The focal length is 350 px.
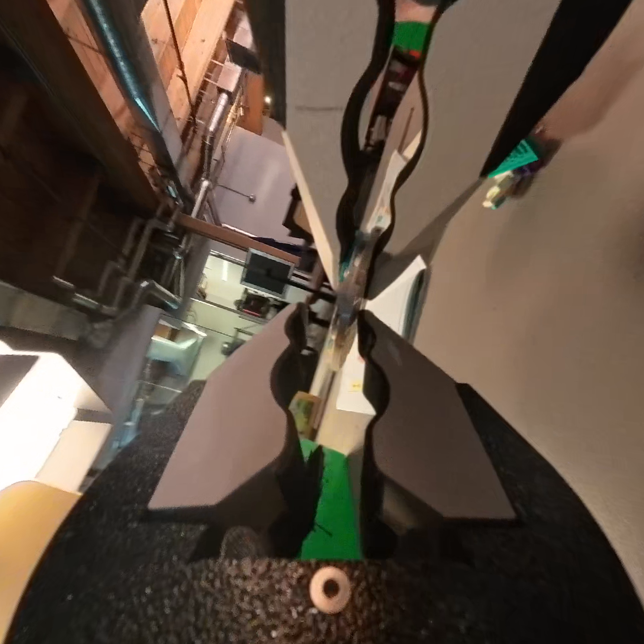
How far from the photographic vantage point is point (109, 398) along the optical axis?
4555mm

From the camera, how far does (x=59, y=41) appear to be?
267.4cm

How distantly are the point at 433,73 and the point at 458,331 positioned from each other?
14.8cm

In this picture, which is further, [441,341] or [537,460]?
[441,341]

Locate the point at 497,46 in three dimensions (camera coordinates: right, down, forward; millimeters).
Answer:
(42, -65, 88)

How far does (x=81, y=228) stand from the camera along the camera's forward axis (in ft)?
13.36

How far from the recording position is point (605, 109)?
0.16 m

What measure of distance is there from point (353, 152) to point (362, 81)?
20 millimetres

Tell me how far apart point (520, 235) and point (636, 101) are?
0.207 ft

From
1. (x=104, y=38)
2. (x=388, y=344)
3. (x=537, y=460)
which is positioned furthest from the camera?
(x=104, y=38)

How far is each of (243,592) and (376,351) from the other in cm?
7.1

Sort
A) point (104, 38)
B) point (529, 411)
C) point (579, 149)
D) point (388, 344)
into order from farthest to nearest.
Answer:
point (104, 38), point (579, 149), point (529, 411), point (388, 344)

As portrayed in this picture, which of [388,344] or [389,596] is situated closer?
[389,596]

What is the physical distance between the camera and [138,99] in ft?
11.27

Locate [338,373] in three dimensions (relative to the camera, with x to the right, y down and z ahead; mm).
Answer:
(24, 77, 494)

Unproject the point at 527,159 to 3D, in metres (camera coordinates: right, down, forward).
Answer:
(0.104, -0.080, 0.182)

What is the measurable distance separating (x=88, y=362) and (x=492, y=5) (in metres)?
5.34

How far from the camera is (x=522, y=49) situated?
0.285 feet

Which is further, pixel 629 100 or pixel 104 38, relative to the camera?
pixel 104 38

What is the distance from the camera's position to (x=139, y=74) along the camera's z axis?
321.9 cm

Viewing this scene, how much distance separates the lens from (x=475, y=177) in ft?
0.34

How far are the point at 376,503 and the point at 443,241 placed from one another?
9.93 inches

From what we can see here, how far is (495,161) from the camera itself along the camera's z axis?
101 millimetres
